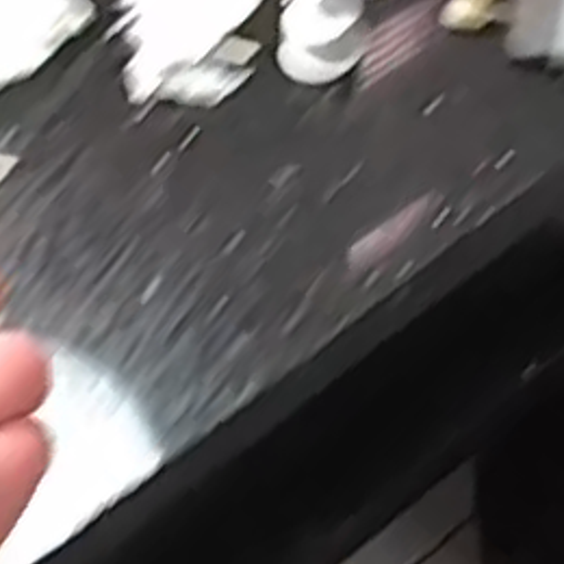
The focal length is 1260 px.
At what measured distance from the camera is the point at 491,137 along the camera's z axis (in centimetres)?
31.0

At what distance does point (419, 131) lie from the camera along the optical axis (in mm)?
314

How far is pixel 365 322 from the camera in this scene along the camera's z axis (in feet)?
0.96

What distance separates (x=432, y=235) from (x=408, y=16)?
6.7cm

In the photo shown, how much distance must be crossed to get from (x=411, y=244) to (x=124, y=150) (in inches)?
3.01

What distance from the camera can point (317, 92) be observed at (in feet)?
1.05

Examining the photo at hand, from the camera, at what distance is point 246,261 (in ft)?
0.98

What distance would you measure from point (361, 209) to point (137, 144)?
0.06m

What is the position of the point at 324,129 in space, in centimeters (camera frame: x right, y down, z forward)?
(1.1, -3.9, 31.5)

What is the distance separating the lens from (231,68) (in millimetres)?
323

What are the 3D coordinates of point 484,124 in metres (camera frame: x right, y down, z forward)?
(0.051, -0.039, 0.312)

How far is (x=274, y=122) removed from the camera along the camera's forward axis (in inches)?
12.49

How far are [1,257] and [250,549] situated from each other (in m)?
0.13

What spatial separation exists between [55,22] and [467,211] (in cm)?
11.9

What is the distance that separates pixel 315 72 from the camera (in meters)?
0.32

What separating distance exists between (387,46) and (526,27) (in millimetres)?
36

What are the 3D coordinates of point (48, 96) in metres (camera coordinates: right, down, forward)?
(-0.060, -0.048, 0.323)

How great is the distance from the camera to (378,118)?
1.039 ft
